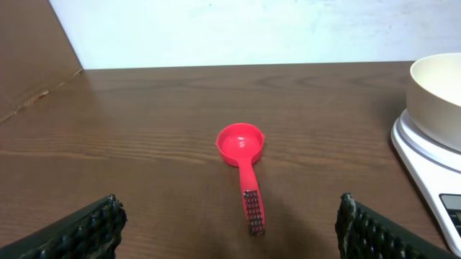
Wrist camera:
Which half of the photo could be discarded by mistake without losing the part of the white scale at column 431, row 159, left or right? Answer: Left
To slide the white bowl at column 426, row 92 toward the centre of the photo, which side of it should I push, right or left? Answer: Right
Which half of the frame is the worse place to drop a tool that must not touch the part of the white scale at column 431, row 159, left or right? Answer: Right
